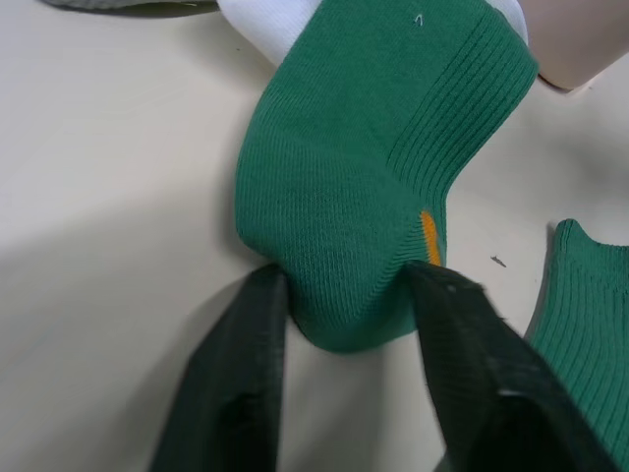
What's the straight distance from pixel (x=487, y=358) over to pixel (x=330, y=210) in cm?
About 4.8 centimetres.
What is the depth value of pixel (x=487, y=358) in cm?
About 6.1 centimetres.
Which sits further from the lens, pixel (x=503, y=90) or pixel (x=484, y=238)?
Pixel (x=484, y=238).
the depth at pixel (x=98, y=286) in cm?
About 8.7 centimetres.
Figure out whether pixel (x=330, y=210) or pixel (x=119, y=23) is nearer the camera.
Pixel (x=330, y=210).
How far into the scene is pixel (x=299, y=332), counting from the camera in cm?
About 9.7 centimetres.
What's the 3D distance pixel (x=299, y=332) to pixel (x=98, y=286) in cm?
About 4.8 centimetres.
